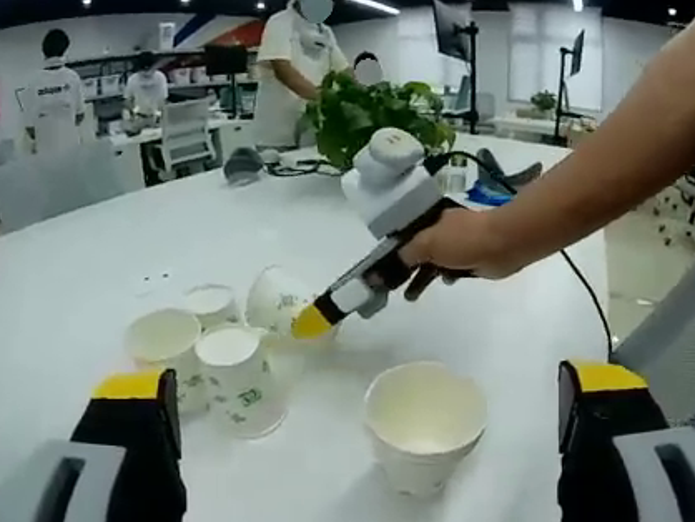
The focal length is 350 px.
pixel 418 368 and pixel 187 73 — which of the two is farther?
pixel 187 73

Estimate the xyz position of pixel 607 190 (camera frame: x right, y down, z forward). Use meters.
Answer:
(0.182, -0.042, 0.193)

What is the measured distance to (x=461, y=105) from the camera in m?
2.13

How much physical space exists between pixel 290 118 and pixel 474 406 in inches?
59.74

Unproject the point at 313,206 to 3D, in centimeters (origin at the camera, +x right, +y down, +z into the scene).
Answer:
(-7.9, -12.3, 80.0)

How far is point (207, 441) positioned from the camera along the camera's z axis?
26.6cm

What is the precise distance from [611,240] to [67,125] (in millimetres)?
4058

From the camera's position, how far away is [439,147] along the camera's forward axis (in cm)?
80.5

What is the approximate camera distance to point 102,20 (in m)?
3.15

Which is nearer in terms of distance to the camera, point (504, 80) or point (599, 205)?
point (599, 205)

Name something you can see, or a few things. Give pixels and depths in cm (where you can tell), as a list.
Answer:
- white table [25,306]
- wider white cup [424,419]: 21.2 cm
- potted plant [366,112]: 73.3 cm

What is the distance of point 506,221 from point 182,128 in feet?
10.01

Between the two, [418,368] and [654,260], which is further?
[654,260]

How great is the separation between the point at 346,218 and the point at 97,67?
4994 millimetres

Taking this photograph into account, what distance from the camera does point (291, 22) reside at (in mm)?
1269

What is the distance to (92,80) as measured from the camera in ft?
10.82

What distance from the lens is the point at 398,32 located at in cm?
527.2

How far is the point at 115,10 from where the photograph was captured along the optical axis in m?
3.23
